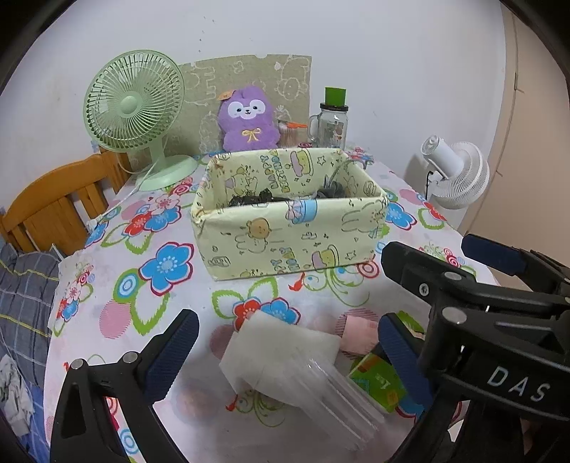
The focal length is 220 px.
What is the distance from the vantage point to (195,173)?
1.537 feet

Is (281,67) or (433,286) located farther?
(281,67)

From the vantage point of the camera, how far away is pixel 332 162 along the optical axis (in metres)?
0.313

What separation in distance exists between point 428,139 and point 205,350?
84.9cm

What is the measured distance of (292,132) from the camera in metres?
0.511

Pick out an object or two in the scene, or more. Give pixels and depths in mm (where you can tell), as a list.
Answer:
- table [167, 299]: 226 mm
- yellow box [285, 239]: 207 mm
- white pack [281, 347]: 172 mm
- pink cloth [358, 333]: 195 mm
- green packet [378, 379]: 141 mm
- glass jar [333, 125]

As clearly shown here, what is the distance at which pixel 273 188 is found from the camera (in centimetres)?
32.5

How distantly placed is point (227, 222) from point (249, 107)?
41.0 cm

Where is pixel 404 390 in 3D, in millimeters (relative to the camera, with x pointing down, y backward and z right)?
(115, -132, 95)

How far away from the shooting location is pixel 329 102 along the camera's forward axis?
0.439 metres

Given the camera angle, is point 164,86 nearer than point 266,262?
No

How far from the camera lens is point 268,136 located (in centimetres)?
46.8

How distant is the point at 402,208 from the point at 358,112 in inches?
16.50

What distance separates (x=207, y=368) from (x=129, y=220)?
13.02 inches

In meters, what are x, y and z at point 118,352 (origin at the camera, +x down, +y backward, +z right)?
(0.115, -0.169, -0.188)

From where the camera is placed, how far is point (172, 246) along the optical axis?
289 millimetres

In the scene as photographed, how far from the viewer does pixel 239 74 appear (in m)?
0.434

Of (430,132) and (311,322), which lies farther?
(430,132)
